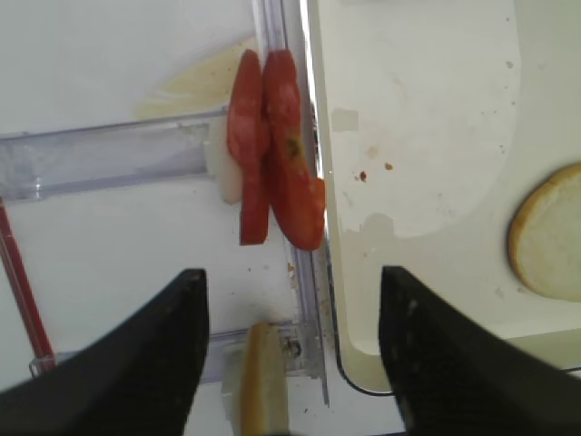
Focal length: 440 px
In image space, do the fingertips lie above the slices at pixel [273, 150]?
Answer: No
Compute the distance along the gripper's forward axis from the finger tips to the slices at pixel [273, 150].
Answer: Approximately 9.1 centimeters
